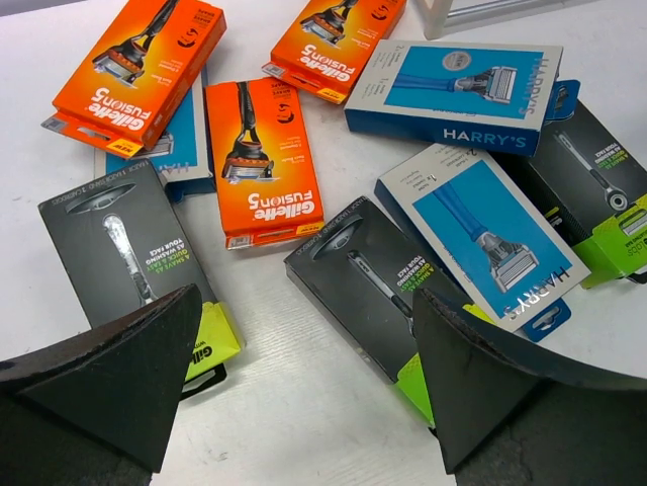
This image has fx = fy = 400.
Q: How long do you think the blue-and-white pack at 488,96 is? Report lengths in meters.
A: 0.209 meters
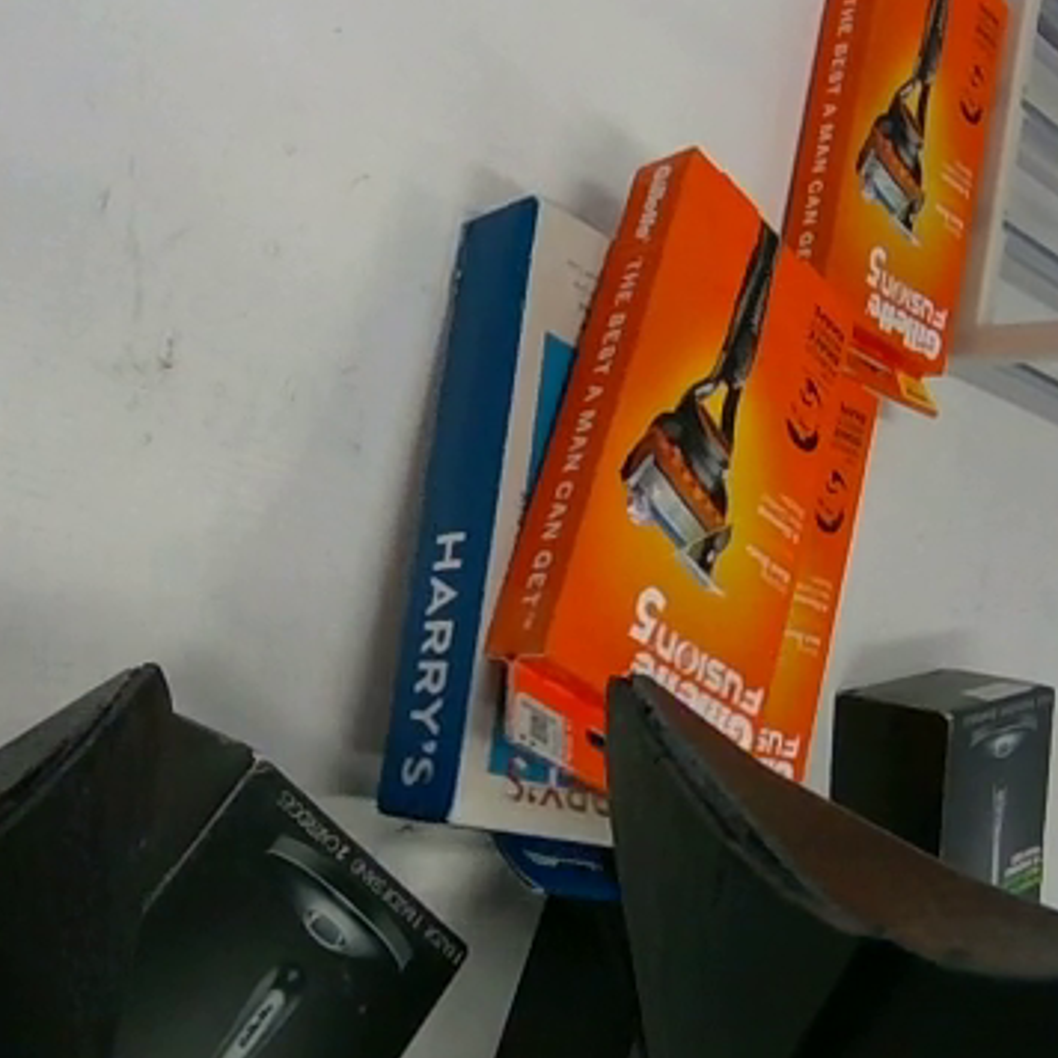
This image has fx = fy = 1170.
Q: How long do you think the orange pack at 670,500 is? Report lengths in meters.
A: 0.192 meters
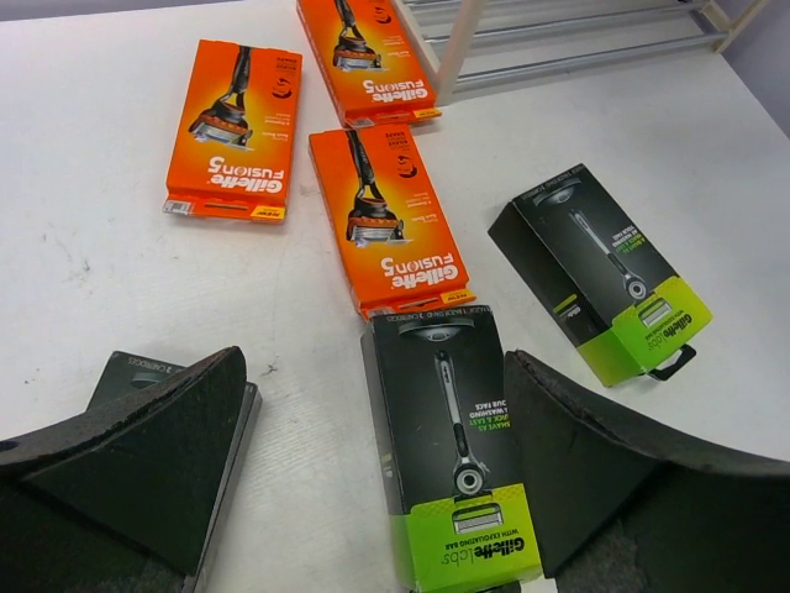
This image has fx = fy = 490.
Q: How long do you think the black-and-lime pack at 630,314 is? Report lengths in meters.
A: 0.197 meters
